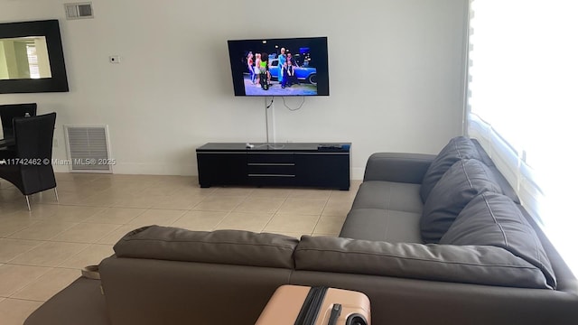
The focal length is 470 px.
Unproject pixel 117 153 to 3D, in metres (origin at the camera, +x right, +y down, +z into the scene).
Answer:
(-2.34, -0.13, 6.37)

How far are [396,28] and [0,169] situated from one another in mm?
4548

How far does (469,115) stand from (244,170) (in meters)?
2.53

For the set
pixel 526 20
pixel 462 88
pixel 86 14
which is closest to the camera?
pixel 526 20

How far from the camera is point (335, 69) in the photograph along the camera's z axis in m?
5.40

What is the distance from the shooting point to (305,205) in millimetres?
4766

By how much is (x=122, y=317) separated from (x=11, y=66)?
236 inches

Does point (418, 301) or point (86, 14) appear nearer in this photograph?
point (418, 301)

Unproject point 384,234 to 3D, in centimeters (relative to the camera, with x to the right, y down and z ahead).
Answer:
(56, 42, 272)

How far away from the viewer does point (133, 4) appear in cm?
582

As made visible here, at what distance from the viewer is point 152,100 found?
6.05 meters

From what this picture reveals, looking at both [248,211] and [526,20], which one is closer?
[526,20]

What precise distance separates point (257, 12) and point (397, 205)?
3222 millimetres

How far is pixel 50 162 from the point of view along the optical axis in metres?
5.24

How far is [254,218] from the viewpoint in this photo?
4465 millimetres

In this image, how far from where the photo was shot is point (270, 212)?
459 centimetres

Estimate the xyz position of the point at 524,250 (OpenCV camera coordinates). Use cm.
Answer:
(76, 29, 151)

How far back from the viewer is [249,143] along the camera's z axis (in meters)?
5.82

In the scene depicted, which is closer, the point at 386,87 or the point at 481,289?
the point at 481,289

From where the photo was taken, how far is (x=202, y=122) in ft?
19.5

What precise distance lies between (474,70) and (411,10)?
1.21 meters

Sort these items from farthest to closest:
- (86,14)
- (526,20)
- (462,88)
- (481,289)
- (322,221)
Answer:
(86,14)
(462,88)
(322,221)
(526,20)
(481,289)

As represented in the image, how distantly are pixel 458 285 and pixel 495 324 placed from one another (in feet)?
0.47
